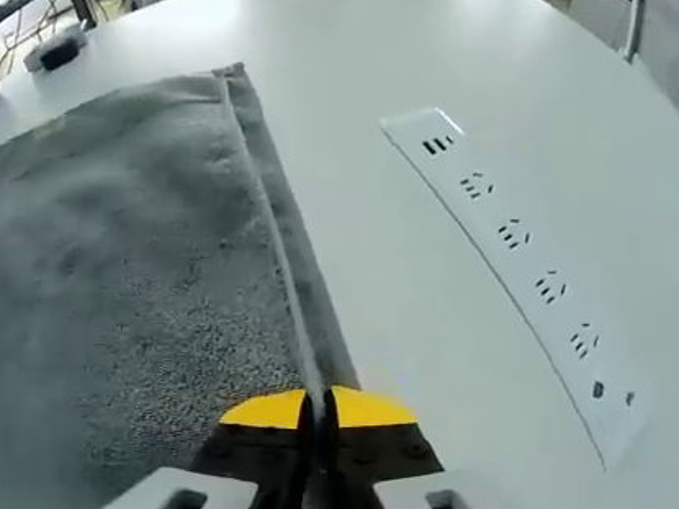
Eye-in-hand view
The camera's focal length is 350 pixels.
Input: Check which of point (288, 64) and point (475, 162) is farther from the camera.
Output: point (288, 64)
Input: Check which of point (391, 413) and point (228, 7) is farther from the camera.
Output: point (228, 7)
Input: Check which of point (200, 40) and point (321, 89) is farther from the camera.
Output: point (200, 40)
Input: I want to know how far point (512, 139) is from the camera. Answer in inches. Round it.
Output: 10 in
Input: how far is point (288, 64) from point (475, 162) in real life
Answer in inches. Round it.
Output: 7 in
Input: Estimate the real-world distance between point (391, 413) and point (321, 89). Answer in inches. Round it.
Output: 10 in
